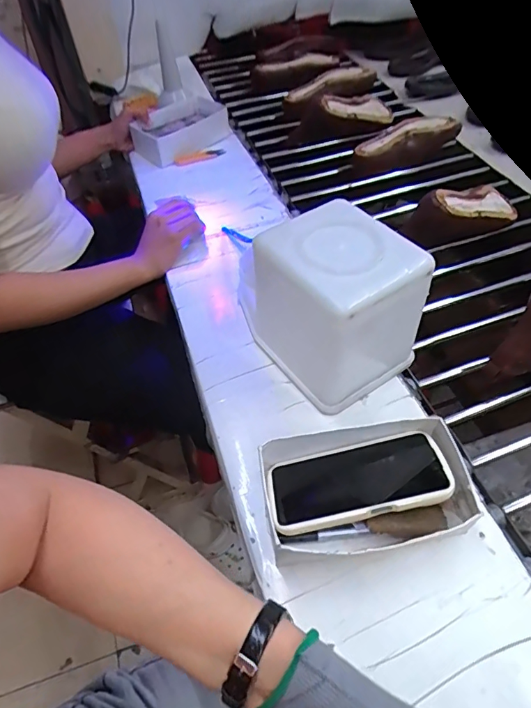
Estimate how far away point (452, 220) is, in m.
0.703
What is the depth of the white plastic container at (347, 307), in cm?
52.6
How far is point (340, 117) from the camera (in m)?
0.990
